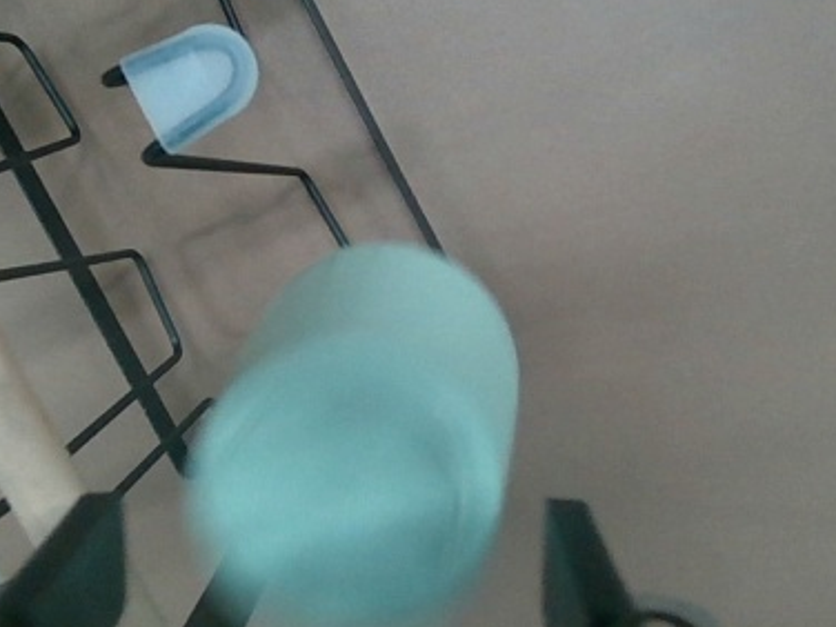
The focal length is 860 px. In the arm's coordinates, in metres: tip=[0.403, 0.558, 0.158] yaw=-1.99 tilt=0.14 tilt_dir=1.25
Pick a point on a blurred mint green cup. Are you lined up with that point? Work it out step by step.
Blurred mint green cup: at (359, 450)
Where the gripper would land: (340, 530)
Gap right in the picture ≈ 0.003 m
Gap up in the picture ≈ 0.015 m
Picture right, in the arm's axes = (cos(yaw), sin(yaw)) = (cos(-1.99), sin(-1.99)) = (-0.407, -0.913)
Picture up, in the arm's axes = (-sin(yaw), cos(yaw)) = (0.913, -0.407)
Move = gap right × picture right + gap up × picture up = 0.003 × (-0.407, -0.913) + 0.015 × (0.913, -0.407) = (0.012, -0.009) m
Target = tip + move = (0.403, 0.558) + (0.012, -0.009) = (0.415, 0.549) m
Length of the move = √(0.012² + (-0.009)²) = 0.015 m
Lined up (within 0.02 m)? 0.015 < 0.02, so yes
